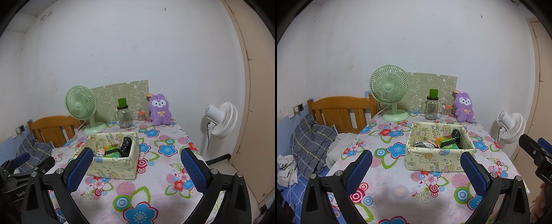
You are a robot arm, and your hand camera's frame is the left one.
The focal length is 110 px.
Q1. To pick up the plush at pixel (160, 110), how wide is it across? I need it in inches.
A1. 5.2 inches.

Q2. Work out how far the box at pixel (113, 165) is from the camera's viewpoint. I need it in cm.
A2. 27.2 centimetres.

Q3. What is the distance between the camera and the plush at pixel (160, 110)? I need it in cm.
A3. 64.6 centimetres.

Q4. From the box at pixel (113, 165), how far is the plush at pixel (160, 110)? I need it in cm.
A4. 46.5 centimetres.

